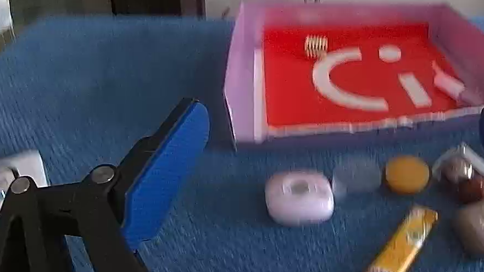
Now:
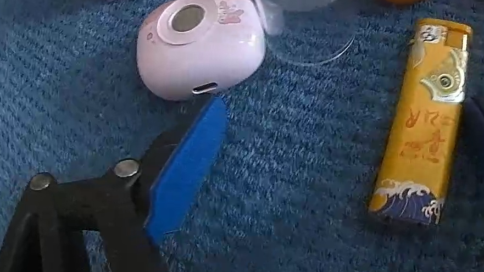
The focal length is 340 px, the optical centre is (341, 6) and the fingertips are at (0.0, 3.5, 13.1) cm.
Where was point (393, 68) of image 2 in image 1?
[392, 223]
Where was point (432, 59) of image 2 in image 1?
[412, 223]
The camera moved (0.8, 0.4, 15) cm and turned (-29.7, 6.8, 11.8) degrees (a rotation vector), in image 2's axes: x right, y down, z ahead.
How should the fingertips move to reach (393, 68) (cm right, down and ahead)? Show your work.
Match in image 1: (392, 223)
Lens distortion: too large to triangulate
Depth ≈ 12.8 cm
Right of the camera = (x − centre x) × depth ÷ focal length = (393 − 341) × 12.8 ÷ 340 = 2.0 cm
Down from the camera = (y − centre y) × depth ÷ focal length = (68 − 6) × 12.8 ÷ 340 = 2.3 cm
Offset = (right, down, depth) − fingertips = (2.0, 2.3, 12.8) − (0.0, 3.5, 13.1) = (2.0, -1.2, -0.3) cm
Between the fingers? maybe
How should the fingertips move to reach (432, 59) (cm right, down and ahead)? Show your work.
Match in image 1: (412, 223)
Lens distortion: too large to triangulate
Depth ≈ 11.9 cm
Right of the camera = (x − centre x) × depth ÷ focal length = (432 − 341) × 11.9 ÷ 340 = 3.2 cm
Down from the camera = (y − centre y) × depth ÷ focal length = (59 − 6) × 11.9 ÷ 340 = 1.9 cm
Offset = (right, down, depth) − fingertips = (3.2, 1.9, 11.9) − (0.0, 3.5, 13.1) = (3.2, -1.6, -1.2) cm
Between the fingers? no
